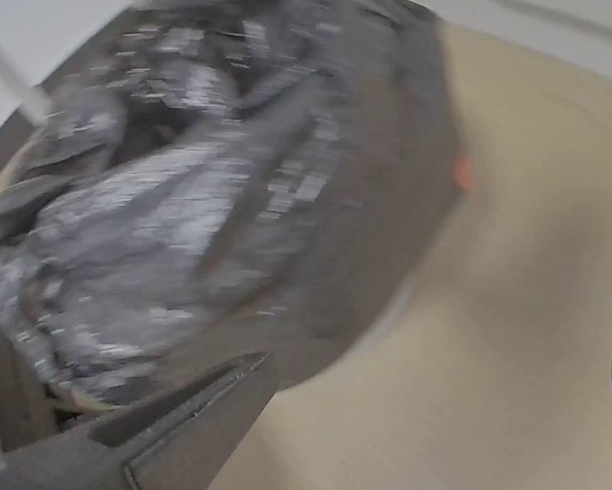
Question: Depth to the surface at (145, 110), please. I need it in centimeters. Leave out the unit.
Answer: 25.4

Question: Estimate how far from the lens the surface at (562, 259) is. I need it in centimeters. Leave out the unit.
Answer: 27.2

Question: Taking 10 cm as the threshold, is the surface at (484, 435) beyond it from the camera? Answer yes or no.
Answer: Yes

